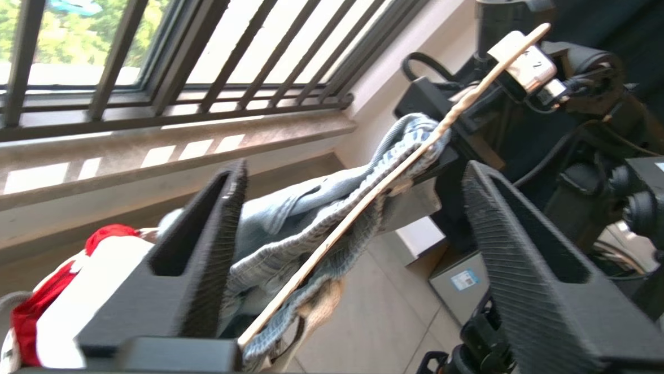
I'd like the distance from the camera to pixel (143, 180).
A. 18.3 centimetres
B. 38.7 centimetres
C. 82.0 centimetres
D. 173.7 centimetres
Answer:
C. 82.0 centimetres
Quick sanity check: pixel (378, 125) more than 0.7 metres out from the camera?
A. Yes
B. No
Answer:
A. Yes
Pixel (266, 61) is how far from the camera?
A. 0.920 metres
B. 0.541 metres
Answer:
A. 0.920 metres
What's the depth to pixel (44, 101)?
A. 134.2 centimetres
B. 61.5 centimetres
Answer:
B. 61.5 centimetres
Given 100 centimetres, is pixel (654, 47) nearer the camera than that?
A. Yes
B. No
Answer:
A. Yes
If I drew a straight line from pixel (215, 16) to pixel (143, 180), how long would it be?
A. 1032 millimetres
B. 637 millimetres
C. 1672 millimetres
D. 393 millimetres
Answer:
D. 393 millimetres
